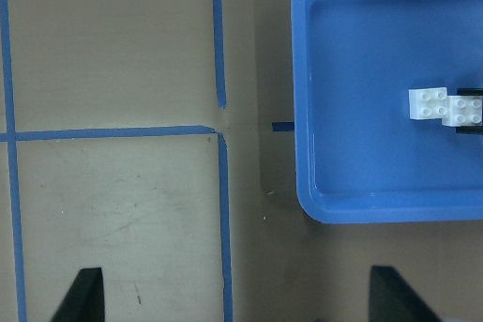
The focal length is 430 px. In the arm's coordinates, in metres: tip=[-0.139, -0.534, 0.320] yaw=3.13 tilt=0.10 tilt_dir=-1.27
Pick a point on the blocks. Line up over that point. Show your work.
Blocks: at (429, 103)
Where the gripper would land: (228, 162)
Error right in the picture ≈ 0.212 m
Error up in the picture ≈ 0.060 m
Picture right, in the arm's axes = (cos(yaw), sin(yaw)) = (cos(3.13), sin(3.13)) = (-1.000, 0.012)
Picture up, in the arm's axes = (-sin(yaw), cos(yaw)) = (-0.012, -1.000)
Move = error right * picture right + error up * picture up = 0.212 * (-1.000, 0.012) + 0.060 * (-0.012, -1.000) = (-0.213, -0.057) m
Target = tip + move = (-0.139, -0.534) + (-0.213, -0.057) = (-0.352, -0.591) m
Length of the move = sqrt((-0.213)^2 + (-0.057)^2) = 0.220 m
Already lined up (within 0.02 m)? 0.220 >= 0.02, so no
